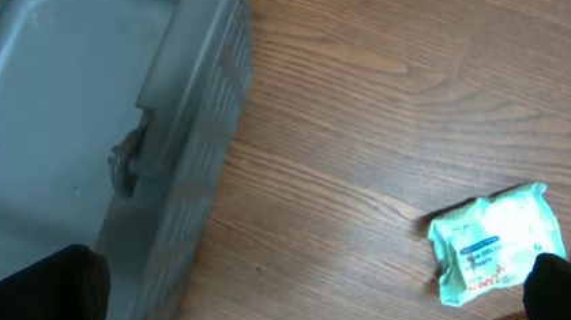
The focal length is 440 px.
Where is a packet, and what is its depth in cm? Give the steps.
Location: (491, 236)
Endpoints: (439, 261), (556, 223)
Apparent span = sqrt((556 - 439)^2 + (261 - 223)^2) = 123 px
Physical span: about 10.4 cm
Depth = focal length * physical span / apparent span = 440 * 10.4 / 123 = 37.2 cm
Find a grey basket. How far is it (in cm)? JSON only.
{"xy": [63, 29], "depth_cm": 39.9}
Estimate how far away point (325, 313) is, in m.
0.380
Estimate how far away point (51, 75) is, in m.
0.392
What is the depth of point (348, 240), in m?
0.390
